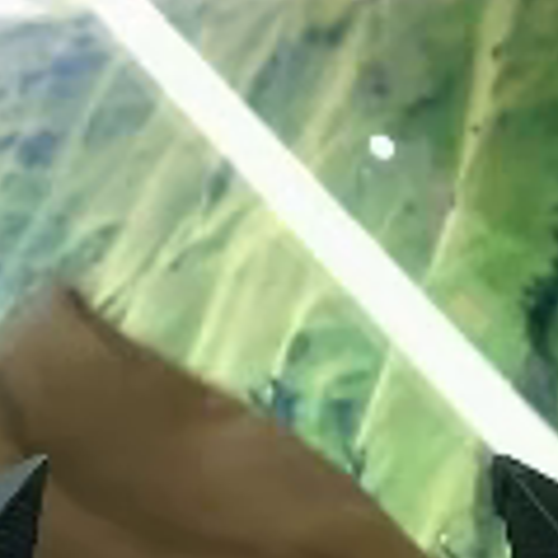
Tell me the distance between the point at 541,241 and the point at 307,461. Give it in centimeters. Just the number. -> 18.2
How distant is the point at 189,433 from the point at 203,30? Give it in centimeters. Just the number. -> 24.1
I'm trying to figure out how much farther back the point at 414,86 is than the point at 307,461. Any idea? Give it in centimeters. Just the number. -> 16.4
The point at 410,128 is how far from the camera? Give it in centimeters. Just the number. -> 56.3
